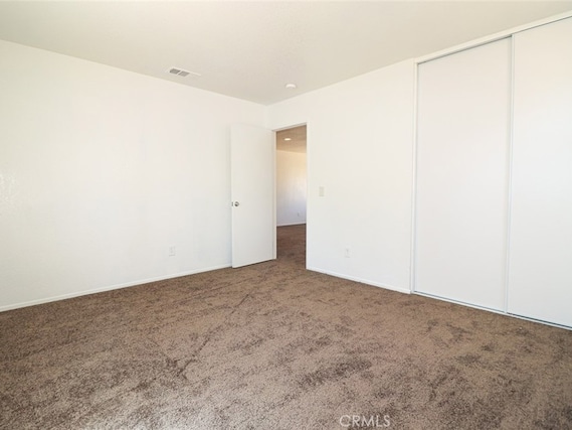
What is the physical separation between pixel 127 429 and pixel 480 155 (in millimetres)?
3440

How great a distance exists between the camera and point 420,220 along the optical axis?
3.37 metres

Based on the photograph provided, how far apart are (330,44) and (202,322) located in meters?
2.88

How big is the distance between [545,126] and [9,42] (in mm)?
4971

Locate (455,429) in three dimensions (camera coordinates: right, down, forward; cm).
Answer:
(83, 104, 145)

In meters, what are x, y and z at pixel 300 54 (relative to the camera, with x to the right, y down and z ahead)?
(0.15, -1.67, 3.14)

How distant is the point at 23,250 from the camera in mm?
3073

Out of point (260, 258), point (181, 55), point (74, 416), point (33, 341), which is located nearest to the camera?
point (74, 416)

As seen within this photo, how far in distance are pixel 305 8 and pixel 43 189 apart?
3.10 m

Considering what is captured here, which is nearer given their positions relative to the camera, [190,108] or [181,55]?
[181,55]

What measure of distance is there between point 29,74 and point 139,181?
1.44 meters

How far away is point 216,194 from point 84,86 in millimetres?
2022

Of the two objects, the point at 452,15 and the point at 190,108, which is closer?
the point at 452,15

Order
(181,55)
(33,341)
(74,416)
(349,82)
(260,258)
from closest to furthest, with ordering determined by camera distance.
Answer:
(74,416), (33,341), (181,55), (349,82), (260,258)

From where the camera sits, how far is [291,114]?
184 inches

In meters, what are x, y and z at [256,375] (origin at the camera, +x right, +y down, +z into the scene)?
(-0.18, 1.01, 1.91)

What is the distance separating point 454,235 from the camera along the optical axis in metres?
3.12

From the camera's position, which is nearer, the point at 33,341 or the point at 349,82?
the point at 33,341

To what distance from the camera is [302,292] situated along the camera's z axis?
349 centimetres

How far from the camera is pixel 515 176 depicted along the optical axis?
8.83 ft

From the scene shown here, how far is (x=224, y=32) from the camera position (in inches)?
106

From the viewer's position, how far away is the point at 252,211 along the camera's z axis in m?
4.83

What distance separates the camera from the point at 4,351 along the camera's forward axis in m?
2.22
